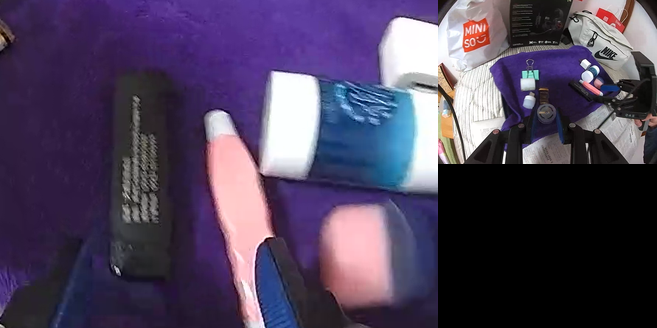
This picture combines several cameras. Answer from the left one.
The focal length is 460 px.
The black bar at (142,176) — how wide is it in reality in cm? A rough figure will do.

2cm

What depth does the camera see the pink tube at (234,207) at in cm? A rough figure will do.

15cm

